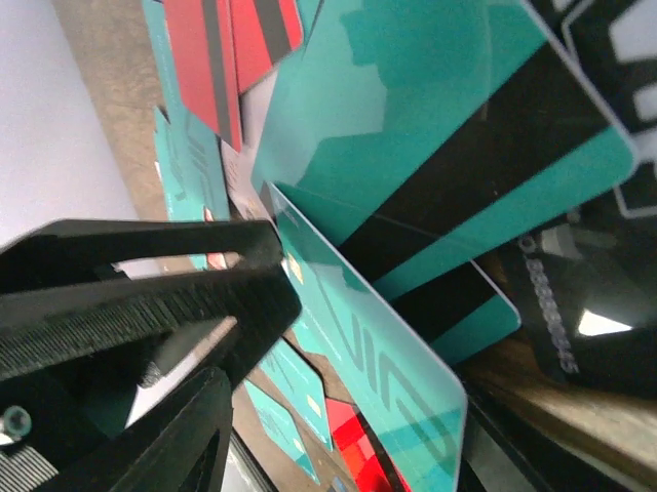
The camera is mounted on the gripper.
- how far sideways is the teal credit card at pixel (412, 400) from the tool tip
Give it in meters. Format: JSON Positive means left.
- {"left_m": -0.020}
